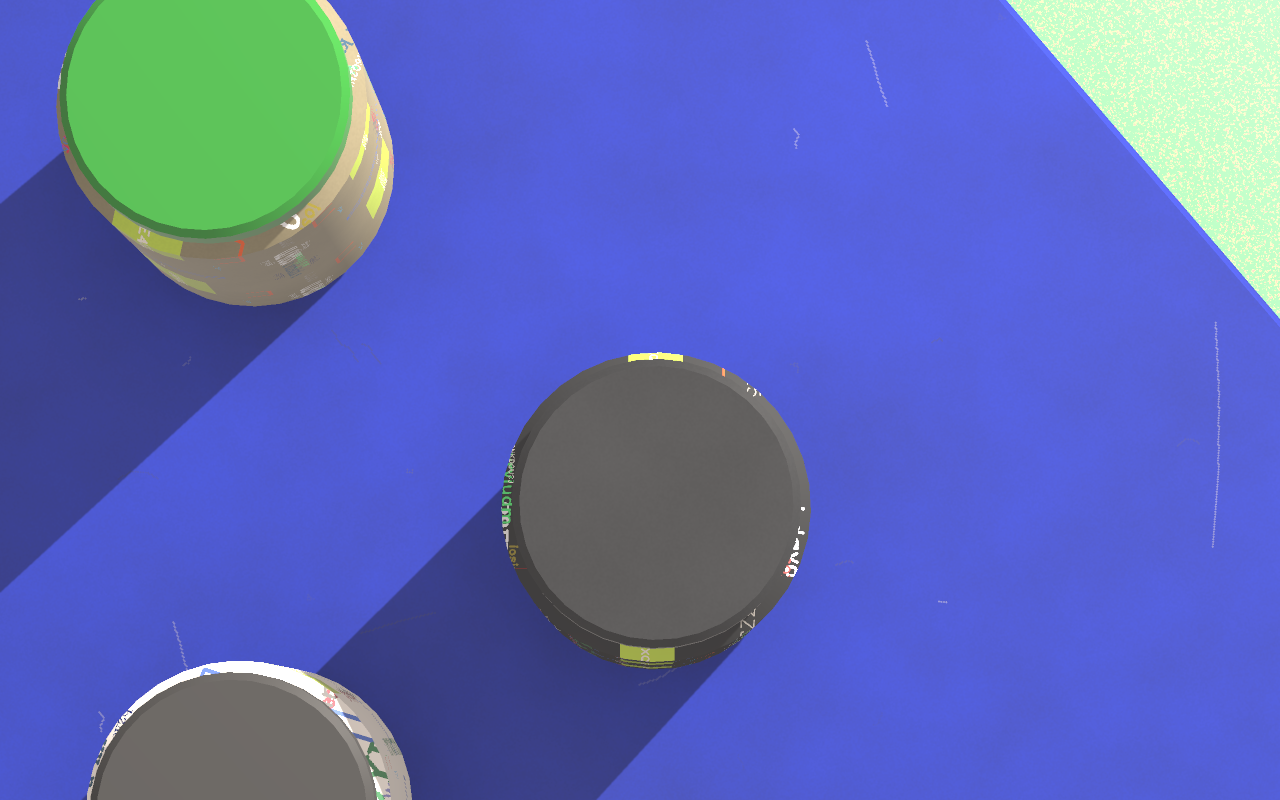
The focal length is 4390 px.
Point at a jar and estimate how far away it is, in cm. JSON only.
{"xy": [655, 509], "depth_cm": 109.9}
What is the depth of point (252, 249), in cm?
112.5
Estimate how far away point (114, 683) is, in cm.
124.6
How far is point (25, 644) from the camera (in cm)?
124.7
